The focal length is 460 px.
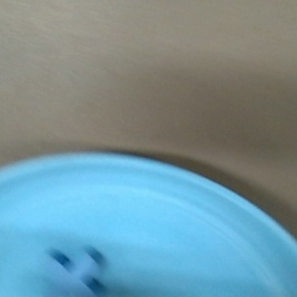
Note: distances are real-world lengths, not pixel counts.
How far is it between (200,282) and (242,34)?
101mm

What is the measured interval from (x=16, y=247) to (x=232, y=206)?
95 mm

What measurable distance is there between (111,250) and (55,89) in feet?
0.23

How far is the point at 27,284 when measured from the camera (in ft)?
0.65

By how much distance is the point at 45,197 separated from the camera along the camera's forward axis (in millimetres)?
185

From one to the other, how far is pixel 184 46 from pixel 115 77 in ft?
0.10

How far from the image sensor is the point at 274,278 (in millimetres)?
179

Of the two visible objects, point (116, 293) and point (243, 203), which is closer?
point (243, 203)

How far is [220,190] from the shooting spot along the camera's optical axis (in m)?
0.16

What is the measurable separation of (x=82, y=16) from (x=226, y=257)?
111 mm

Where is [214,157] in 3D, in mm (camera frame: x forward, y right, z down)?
(185, 26, 4)

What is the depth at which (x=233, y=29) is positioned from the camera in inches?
6.94

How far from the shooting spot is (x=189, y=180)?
16.3 cm

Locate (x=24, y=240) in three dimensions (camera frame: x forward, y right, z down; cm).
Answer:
(19.3, -5.4, 4.0)

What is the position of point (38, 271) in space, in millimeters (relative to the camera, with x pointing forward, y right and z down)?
(196, -49, 55)

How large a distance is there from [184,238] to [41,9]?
10.7 cm

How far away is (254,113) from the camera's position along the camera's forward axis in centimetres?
18.1

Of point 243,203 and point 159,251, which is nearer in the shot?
point 243,203

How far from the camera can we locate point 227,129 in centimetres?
18.2

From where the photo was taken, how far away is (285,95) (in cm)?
17.8
